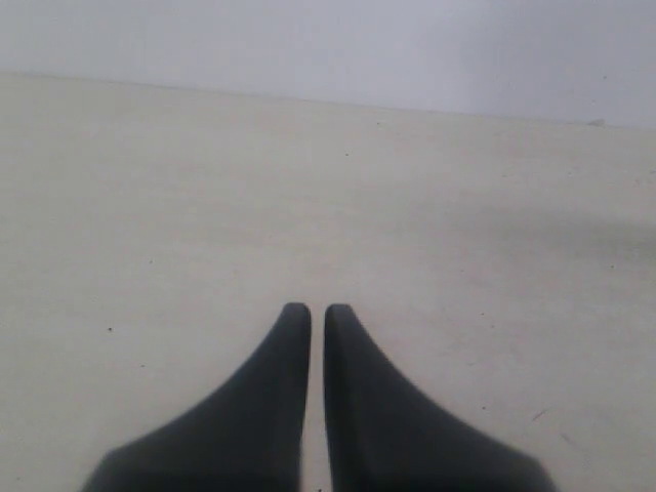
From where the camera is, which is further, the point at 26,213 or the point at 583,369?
the point at 26,213

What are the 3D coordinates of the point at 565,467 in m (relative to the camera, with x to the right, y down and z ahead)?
(0.132, 0.135, 0.281)

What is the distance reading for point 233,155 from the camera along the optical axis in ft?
1.77

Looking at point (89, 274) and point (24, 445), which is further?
point (89, 274)

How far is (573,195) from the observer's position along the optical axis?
1.727 ft

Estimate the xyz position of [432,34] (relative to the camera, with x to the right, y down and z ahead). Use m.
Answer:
(0.129, -0.229, 0.616)

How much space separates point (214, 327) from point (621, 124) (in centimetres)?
61.3

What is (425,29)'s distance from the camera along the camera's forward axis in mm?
612

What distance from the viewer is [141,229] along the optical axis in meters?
0.42

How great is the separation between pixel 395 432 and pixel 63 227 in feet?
1.38

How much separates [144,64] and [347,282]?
1.448 ft

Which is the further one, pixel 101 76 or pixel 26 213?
pixel 101 76

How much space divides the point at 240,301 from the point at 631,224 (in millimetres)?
381

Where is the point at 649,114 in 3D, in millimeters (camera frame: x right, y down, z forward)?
(425, -143, 670)

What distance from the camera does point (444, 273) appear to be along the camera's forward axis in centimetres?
40.8

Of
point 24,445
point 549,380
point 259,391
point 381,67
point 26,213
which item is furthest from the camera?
point 381,67

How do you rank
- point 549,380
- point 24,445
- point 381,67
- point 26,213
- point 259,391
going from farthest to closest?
point 381,67 > point 26,213 > point 549,380 > point 24,445 > point 259,391

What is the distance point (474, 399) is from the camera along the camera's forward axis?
31.2cm

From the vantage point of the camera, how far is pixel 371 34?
618 millimetres

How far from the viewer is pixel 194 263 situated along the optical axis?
0.39 m

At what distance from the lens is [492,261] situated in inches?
16.76

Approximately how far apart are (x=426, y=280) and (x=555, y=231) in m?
0.15

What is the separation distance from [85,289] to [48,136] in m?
0.26
